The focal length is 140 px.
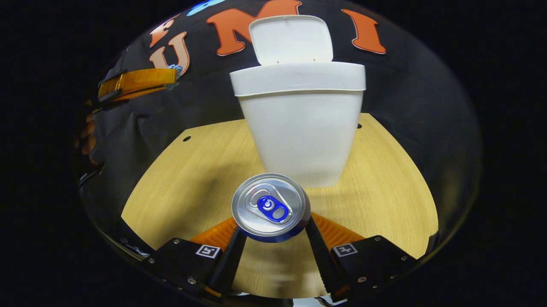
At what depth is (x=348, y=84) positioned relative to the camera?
0.12 m

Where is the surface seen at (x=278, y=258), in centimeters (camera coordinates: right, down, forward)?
(0.6, 19.0, 16.9)

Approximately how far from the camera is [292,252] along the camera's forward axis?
17.5 centimetres

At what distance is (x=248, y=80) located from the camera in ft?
0.46

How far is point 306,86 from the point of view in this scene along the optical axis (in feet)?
0.43

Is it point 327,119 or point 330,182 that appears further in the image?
point 330,182

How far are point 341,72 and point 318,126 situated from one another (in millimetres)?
87

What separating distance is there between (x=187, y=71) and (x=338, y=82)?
0.59 metres

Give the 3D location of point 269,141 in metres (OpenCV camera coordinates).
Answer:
(-0.008, -0.027, 0.210)

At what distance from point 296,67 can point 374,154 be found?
0.34 meters

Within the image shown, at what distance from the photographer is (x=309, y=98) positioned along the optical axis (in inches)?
5.65

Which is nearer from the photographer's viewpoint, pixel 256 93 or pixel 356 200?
pixel 256 93

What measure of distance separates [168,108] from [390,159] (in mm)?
991

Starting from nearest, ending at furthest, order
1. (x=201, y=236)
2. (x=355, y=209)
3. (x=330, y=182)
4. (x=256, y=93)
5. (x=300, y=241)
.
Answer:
(x=201, y=236) → (x=256, y=93) → (x=300, y=241) → (x=355, y=209) → (x=330, y=182)

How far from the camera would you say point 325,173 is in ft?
0.80

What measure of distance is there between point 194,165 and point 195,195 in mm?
148

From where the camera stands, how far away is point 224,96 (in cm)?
50.6

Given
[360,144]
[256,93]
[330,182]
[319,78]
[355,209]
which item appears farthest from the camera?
[360,144]

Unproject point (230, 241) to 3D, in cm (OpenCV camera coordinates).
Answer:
(-3.4, 7.2, 8.1)

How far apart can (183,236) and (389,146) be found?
634 millimetres

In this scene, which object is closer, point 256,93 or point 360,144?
point 256,93

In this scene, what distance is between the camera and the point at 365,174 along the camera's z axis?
275 mm

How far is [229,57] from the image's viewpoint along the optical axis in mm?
341
